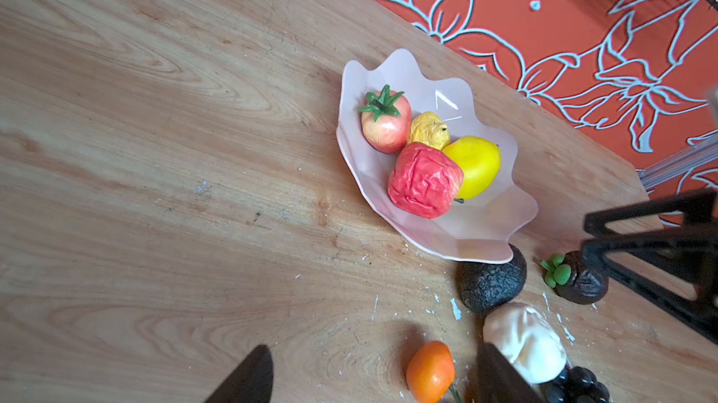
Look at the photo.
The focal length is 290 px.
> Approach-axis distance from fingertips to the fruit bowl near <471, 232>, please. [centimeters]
20.4 cm.
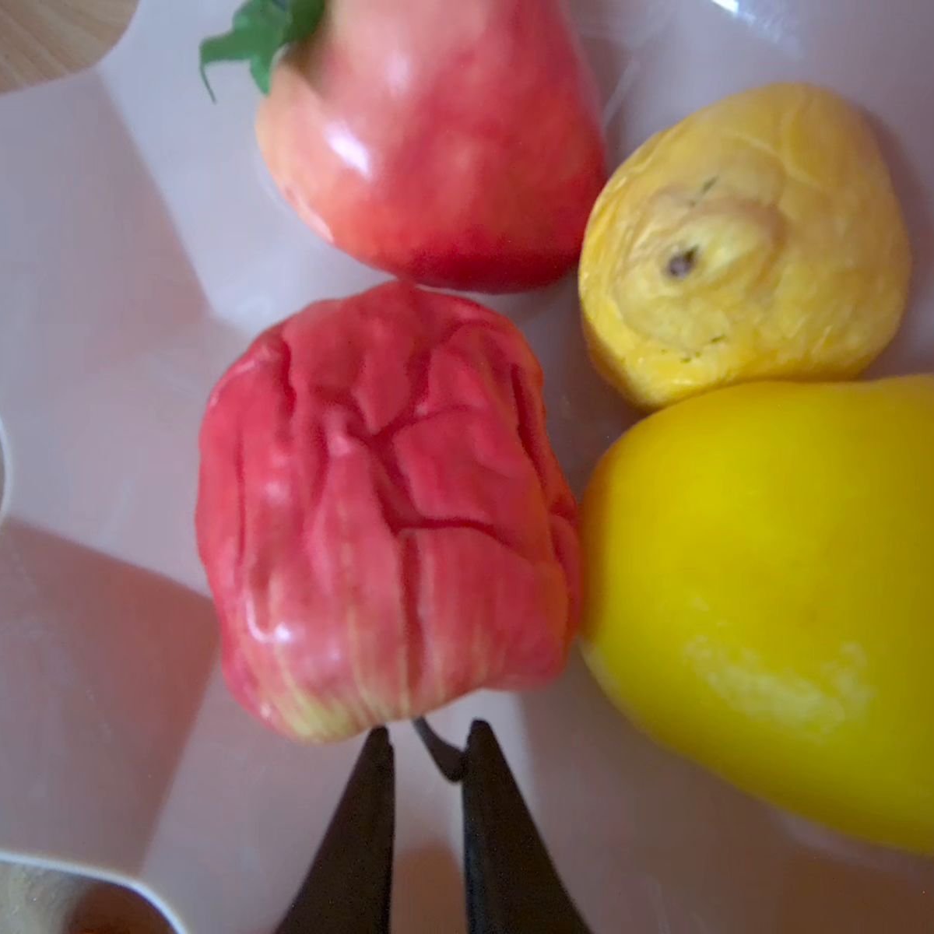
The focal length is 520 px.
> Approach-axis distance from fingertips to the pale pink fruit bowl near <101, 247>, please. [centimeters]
6.2 cm.
